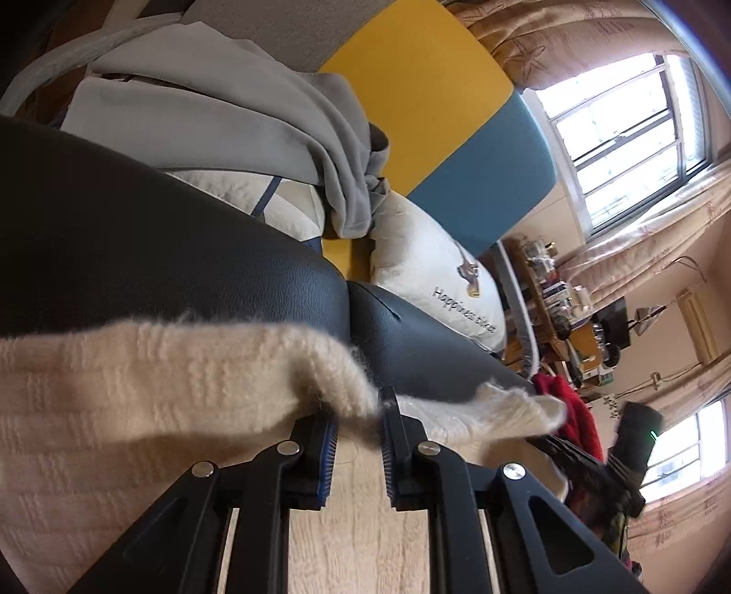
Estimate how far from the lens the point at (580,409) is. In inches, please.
16.9 inches
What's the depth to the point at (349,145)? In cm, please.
42.0 centimetres
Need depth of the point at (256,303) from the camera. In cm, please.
15.6 centimetres
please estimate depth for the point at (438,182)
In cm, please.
65.6 centimetres
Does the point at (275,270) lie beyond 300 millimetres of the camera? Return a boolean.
false
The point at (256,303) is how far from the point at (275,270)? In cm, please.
2.9 centimetres
